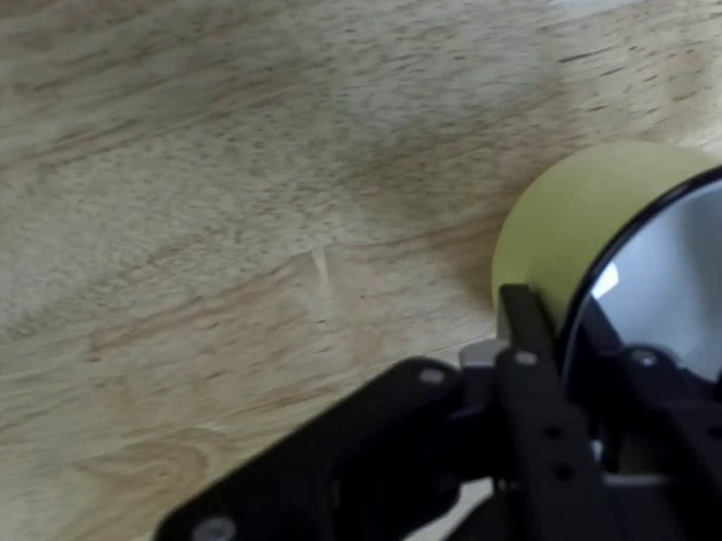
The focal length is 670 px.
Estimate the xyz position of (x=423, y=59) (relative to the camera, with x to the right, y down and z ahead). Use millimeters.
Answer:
(21, -69, 217)

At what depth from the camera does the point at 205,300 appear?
0.24 meters

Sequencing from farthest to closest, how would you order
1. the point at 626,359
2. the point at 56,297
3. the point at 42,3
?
1. the point at 56,297
2. the point at 42,3
3. the point at 626,359

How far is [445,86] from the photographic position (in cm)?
22.0

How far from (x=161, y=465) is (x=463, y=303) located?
12.7cm

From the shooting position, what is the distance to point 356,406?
11.3 centimetres

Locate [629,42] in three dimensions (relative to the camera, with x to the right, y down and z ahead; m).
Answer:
(0.091, -0.078, 0.218)

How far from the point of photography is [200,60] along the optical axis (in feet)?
0.70

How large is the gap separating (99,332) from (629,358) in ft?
0.60

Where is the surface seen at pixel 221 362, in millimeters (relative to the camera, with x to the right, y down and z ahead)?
(-49, 33, 248)

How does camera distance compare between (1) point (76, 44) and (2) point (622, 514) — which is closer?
(2) point (622, 514)

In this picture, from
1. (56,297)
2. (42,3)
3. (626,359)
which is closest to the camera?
(626,359)

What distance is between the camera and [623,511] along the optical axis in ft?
0.29

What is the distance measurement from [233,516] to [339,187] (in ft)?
0.50

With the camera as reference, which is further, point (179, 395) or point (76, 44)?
point (179, 395)

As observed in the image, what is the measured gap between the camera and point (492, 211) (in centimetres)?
23.4

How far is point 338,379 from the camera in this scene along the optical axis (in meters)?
0.25

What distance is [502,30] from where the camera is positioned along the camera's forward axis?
0.21 m

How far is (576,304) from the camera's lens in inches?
5.65

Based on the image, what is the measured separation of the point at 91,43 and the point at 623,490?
0.643 feet

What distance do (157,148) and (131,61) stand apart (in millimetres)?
27

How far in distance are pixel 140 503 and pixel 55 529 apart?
3.2 centimetres

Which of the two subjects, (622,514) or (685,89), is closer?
(622,514)
